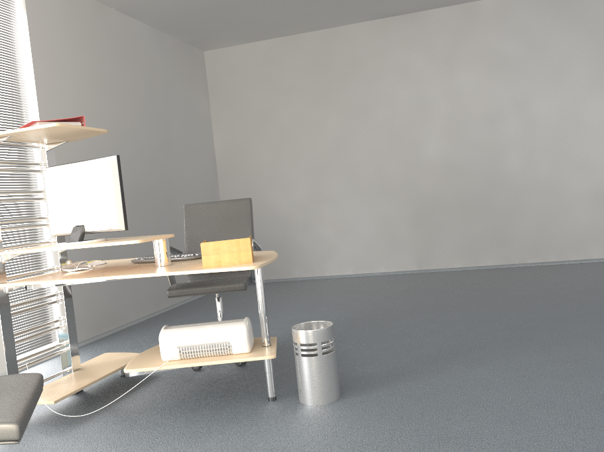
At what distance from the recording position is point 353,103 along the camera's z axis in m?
6.97

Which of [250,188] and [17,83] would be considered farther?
[250,188]

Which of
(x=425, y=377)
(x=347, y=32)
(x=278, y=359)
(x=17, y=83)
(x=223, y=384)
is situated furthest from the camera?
(x=347, y=32)

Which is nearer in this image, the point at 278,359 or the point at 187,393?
the point at 187,393

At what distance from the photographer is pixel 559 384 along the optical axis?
276cm

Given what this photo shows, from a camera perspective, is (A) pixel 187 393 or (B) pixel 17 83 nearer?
(A) pixel 187 393

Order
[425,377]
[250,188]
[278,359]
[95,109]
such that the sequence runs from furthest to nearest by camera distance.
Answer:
[250,188]
[95,109]
[278,359]
[425,377]

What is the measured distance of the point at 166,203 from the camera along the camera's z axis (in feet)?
20.6

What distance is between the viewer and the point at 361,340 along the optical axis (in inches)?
157

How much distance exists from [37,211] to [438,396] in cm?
335

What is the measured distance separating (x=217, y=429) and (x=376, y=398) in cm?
77

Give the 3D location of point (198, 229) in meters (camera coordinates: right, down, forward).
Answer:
(-0.72, 0.03, 4.10)

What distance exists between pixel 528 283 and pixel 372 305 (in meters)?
1.51

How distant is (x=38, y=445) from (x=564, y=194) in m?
5.63

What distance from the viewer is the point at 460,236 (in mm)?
6722

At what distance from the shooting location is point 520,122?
21.1ft

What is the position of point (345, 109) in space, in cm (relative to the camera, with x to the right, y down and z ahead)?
(51, -139, 700)

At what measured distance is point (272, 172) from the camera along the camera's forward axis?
288 inches

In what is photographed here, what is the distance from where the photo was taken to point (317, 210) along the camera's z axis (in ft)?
23.6

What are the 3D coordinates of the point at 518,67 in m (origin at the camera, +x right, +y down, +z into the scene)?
(2.37, -1.74, 6.41)

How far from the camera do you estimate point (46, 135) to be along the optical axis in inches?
120

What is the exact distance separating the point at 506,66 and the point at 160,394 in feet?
16.9

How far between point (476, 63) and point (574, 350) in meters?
4.15
